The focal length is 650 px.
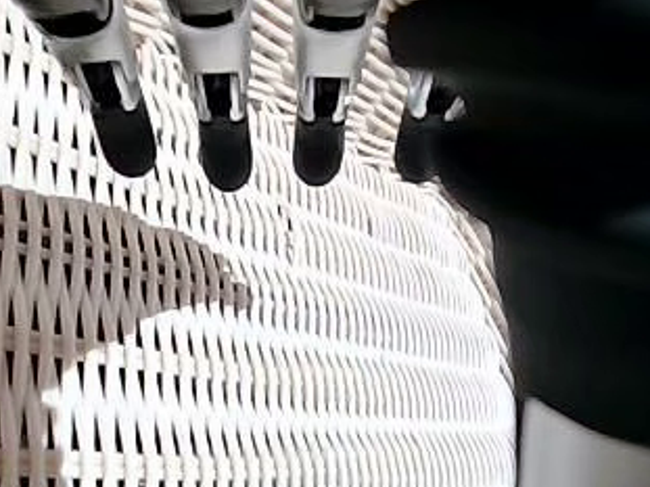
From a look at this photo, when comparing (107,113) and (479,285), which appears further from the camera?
(479,285)

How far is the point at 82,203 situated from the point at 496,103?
0.14 m

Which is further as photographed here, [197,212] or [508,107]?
[197,212]

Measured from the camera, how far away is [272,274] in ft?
0.74

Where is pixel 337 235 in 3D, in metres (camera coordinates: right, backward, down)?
(0.005, -0.270, -0.003)

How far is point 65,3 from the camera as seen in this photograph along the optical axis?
104 mm

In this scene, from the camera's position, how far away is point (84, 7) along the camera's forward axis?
0.11 m

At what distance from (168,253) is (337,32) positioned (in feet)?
0.29

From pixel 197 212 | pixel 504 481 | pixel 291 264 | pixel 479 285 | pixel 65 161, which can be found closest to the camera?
pixel 65 161

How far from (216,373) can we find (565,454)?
12.9 cm

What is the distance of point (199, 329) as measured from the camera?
0.19 meters

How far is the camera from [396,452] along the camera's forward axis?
0.23m

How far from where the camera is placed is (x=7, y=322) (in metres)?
0.14

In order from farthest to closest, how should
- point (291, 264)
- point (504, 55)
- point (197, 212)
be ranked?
point (291, 264) > point (197, 212) > point (504, 55)

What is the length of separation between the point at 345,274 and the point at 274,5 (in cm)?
10.2

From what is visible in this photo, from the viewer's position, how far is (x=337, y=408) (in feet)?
0.72

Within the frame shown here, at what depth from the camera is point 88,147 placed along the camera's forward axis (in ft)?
0.62

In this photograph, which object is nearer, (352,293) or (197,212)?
(197,212)

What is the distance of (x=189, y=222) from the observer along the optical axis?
0.21 metres

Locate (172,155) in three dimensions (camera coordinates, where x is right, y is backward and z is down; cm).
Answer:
(-5.0, -21.5, -2.8)

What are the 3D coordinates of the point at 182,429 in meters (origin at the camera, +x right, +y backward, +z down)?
(-0.037, -0.164, 0.049)

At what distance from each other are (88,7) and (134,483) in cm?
10.1
